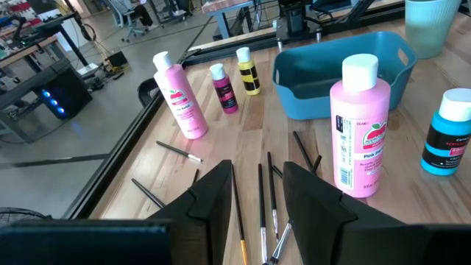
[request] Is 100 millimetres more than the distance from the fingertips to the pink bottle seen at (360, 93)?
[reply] no
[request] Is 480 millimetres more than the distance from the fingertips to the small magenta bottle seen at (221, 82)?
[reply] yes
